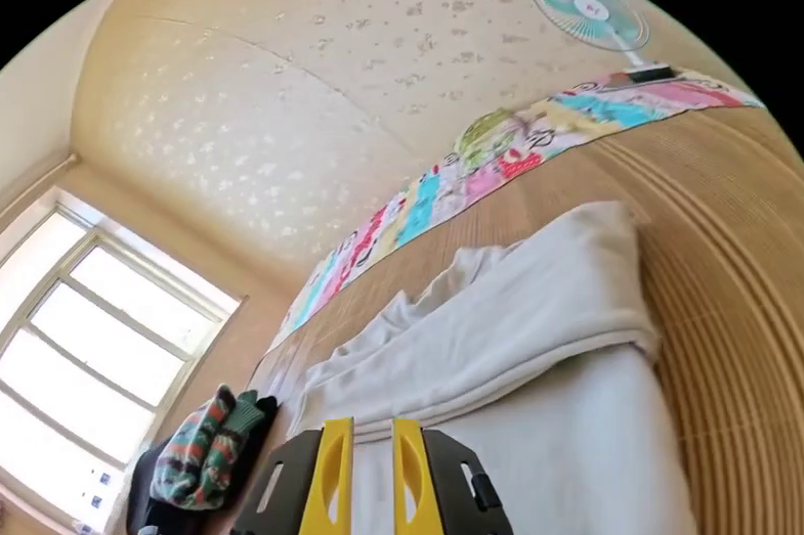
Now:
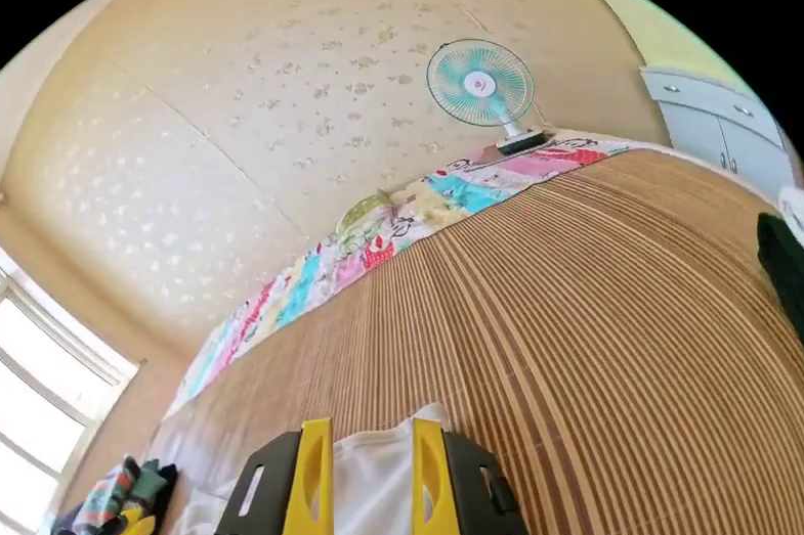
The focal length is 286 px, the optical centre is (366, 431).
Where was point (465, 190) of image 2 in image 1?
[607, 108]
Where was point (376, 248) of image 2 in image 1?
[513, 159]
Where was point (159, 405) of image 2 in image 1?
[261, 340]
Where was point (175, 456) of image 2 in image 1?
[276, 388]
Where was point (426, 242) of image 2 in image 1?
[583, 149]
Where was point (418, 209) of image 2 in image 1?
[555, 122]
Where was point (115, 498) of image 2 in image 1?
[204, 431]
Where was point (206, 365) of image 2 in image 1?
[313, 296]
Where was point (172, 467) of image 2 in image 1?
[271, 400]
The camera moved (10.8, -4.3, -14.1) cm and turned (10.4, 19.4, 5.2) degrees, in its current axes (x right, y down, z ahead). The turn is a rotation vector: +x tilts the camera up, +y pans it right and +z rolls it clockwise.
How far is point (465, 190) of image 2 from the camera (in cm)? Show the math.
In image 1: (607, 108)
Lens distortion: too large to triangulate
Estimated depth ≈ 79.8 cm
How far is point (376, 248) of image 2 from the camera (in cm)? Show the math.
In image 1: (513, 159)
Lens distortion: too large to triangulate
Estimated depth ≈ 92.4 cm
